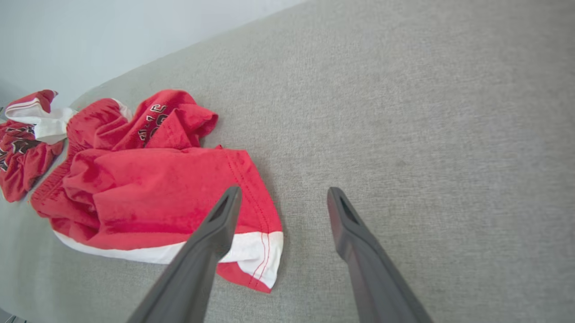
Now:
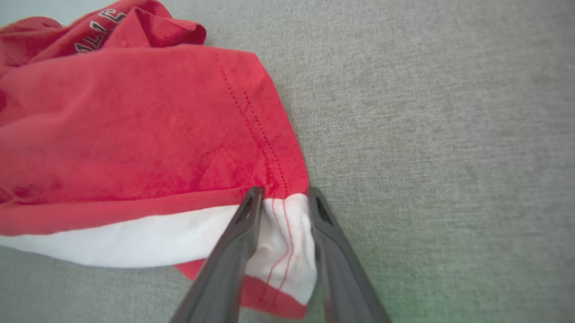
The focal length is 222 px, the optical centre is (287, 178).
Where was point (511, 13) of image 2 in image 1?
[394, 118]
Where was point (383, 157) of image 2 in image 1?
[314, 206]
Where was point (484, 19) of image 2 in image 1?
[378, 122]
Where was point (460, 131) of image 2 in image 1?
[351, 194]
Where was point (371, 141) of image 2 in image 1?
[309, 196]
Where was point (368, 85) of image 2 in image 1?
[311, 161]
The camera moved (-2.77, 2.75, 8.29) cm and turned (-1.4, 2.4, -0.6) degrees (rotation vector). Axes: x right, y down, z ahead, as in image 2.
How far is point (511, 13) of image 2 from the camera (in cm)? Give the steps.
In image 1: (394, 118)
Lens distortion: too large to triangulate
Depth by eye ≈ 9.9 cm
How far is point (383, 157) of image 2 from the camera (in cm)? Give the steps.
In image 1: (314, 206)
Lens distortion: small
Corrected for the turn = (314, 206) rotated by (1.4, -2.4, 0.6) degrees = (304, 201)
Shift in x = 304 - 383 = -79 px
Pixels from centre = 304 - 287 = 17 px
Depth = (focal length · move right - pixels from centre · move ahead) / shift = (222 · (-2.77) - 17 · 8.29) / (-79) = (-614.94 - 140.93) / (-79) = -755.87 / (-79) = 9.6 cm
